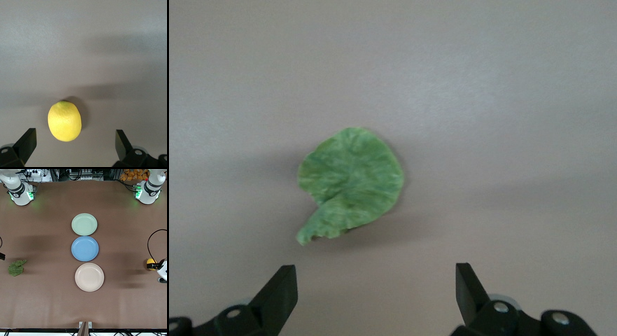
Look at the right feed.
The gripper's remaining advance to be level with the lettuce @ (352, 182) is 5.4 inches.
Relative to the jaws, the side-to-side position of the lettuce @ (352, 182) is 1.4 inches left.
